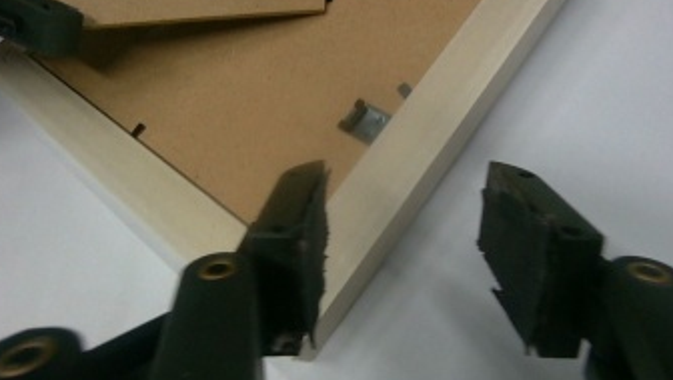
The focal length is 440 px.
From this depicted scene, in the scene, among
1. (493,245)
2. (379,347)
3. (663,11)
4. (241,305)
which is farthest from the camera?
(663,11)

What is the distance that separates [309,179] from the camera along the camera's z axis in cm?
9.5

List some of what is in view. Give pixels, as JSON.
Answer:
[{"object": "small metal hanger", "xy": [369, 121]}]

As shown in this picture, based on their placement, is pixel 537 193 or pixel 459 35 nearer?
pixel 537 193

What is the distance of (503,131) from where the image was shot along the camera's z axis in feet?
0.548

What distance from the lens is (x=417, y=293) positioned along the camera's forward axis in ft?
0.487

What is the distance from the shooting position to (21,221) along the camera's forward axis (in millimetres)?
215

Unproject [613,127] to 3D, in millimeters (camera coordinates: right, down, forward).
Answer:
(104, -23, 155)

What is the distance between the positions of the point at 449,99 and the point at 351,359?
0.097 m

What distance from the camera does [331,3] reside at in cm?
19.9

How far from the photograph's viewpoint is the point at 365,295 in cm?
15.3

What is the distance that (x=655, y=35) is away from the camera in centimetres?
16.8

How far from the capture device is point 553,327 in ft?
0.237

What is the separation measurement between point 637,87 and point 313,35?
13.4 centimetres

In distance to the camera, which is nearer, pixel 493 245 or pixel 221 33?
pixel 493 245

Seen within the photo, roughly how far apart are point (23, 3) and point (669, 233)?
24.3cm

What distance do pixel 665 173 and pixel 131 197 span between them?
0.646 ft

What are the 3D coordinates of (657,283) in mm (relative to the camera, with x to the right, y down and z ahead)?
(47, 14, 61)
